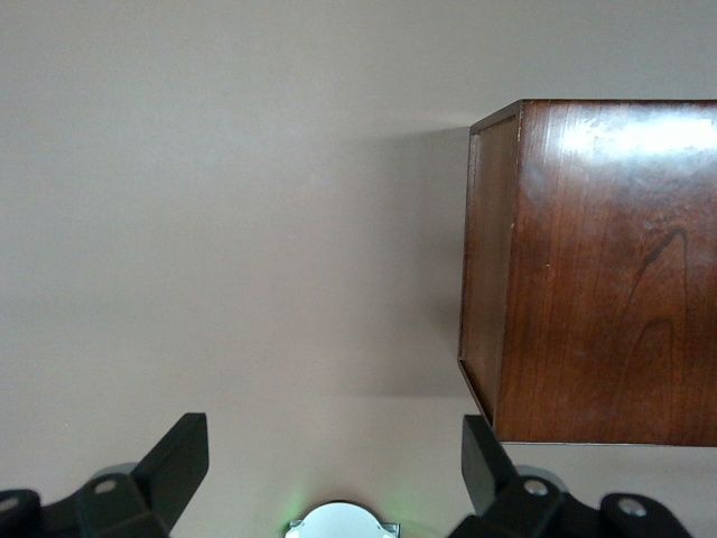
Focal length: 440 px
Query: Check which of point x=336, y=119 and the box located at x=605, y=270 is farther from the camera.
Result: Point x=336, y=119 lies farther out.
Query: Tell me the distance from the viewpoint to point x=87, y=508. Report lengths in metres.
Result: It's 0.097 metres away.
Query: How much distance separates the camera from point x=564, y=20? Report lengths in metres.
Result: Point x=564, y=20 sits about 0.560 metres away.
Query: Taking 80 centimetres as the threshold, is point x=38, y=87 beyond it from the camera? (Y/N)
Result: N.
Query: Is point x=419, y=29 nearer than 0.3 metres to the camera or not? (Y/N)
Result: N.
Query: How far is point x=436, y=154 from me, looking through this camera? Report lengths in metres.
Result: 0.599 metres or so.
